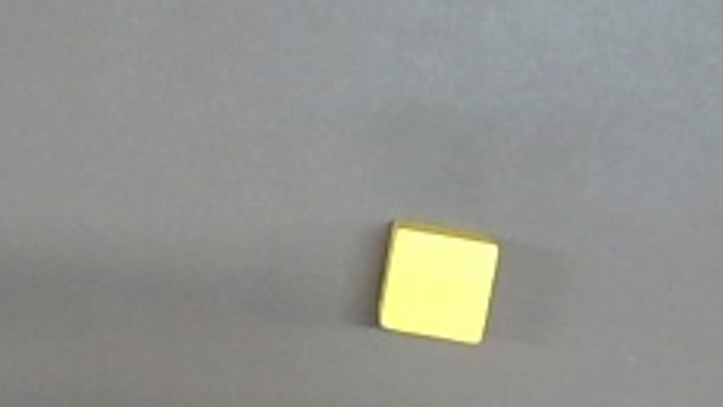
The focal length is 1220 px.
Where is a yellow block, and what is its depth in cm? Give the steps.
Position in the image: (436, 267)
Opposite edges: (428, 337), (447, 229)
Span in the image = sqrt((447 - 428)^2 + (337 - 229)^2) = 110 px
Real span ≈ 5.3 cm
Depth = focal length * real span / span in the image = 1220 * 5.3 / 110 = 58.8 cm
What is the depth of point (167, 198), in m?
0.62
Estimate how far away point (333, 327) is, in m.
0.63
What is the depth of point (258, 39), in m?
0.61
